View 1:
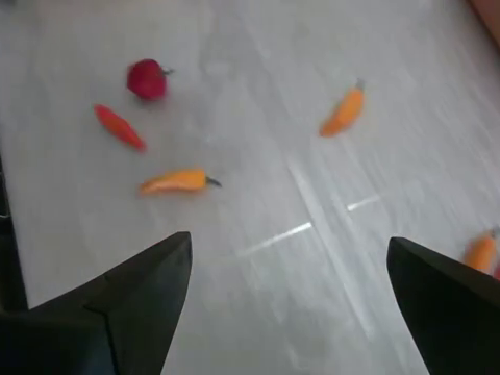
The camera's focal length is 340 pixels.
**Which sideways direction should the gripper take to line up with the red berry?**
left

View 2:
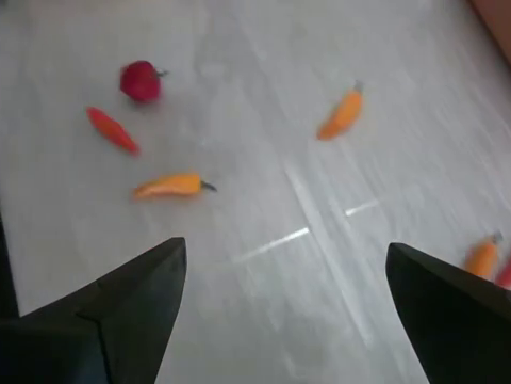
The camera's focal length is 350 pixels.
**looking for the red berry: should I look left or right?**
left

